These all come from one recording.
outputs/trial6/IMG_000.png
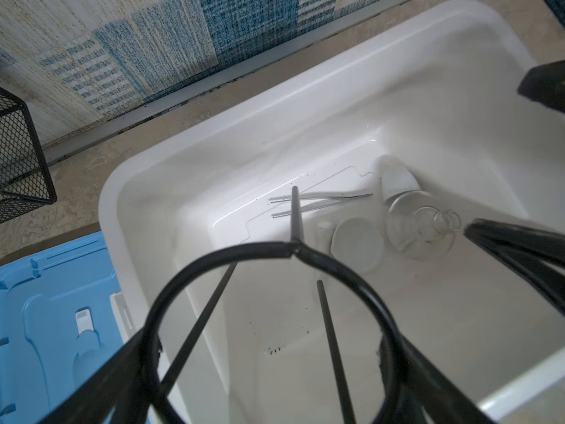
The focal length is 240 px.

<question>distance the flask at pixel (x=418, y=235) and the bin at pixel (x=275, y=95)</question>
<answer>0.217 metres.</answer>
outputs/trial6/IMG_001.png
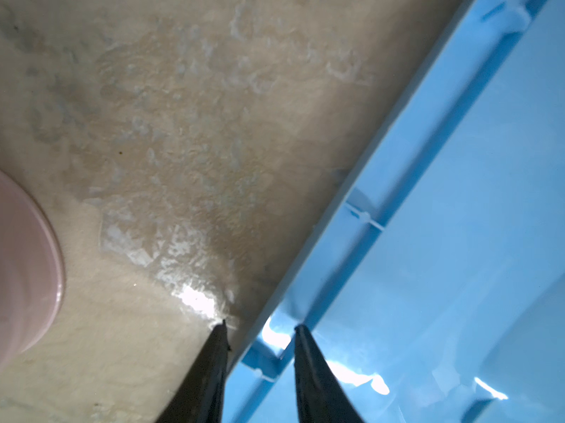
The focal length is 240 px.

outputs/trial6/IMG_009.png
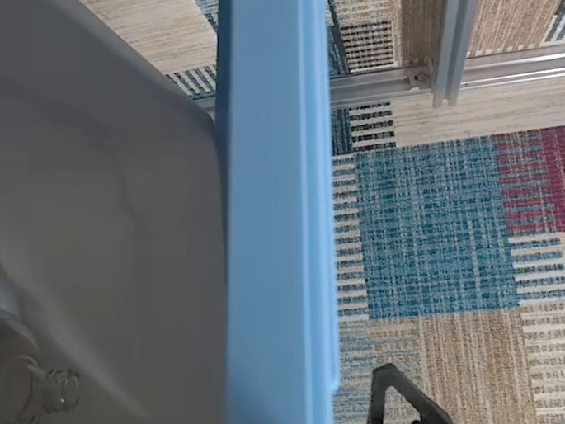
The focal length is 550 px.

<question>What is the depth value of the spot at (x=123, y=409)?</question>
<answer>0.364 metres.</answer>
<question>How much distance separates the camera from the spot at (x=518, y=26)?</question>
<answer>0.655 metres.</answer>
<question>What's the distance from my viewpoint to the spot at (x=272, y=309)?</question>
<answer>0.067 metres.</answer>
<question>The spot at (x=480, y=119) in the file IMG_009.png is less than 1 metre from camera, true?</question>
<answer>Yes.</answer>
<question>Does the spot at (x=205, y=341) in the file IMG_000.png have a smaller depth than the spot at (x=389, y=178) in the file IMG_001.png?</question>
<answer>No.</answer>
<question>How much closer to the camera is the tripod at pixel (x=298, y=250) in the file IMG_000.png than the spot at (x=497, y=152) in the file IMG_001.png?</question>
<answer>0.022 metres.</answer>
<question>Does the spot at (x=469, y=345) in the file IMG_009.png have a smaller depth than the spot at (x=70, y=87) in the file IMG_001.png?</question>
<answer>No.</answer>
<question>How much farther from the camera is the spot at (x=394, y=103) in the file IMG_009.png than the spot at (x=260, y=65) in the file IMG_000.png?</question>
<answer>0.394 metres.</answer>
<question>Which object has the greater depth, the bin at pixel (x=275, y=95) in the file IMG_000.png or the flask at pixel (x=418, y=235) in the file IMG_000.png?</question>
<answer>The flask.</answer>
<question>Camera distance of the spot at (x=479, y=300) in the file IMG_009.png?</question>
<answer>0.705 metres.</answer>
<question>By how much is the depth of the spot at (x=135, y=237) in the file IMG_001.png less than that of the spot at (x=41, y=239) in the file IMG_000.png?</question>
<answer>0.222 metres.</answer>
